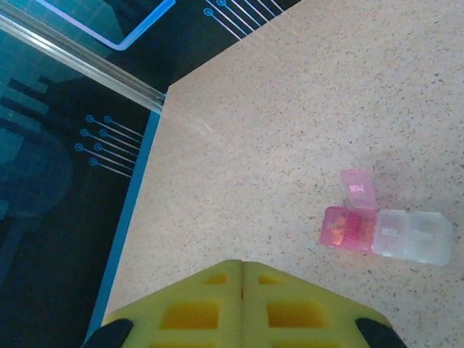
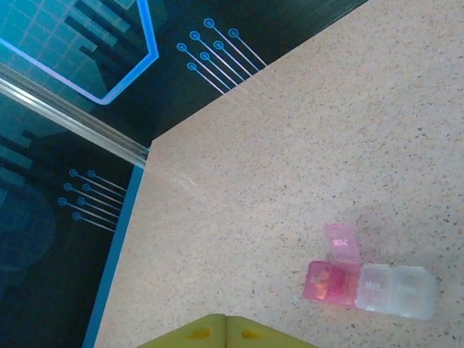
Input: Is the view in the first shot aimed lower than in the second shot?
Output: Yes.
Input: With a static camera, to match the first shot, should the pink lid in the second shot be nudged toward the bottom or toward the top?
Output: Toward the top.
